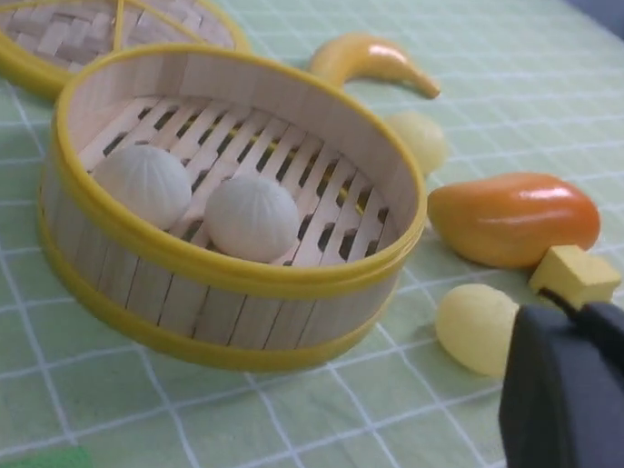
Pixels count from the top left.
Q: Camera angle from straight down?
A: 55°
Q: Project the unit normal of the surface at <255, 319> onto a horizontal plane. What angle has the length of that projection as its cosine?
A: 3°
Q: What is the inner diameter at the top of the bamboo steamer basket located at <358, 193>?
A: 204 mm
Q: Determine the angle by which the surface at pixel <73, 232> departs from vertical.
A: 1°
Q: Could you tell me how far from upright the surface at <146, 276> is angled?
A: 1°
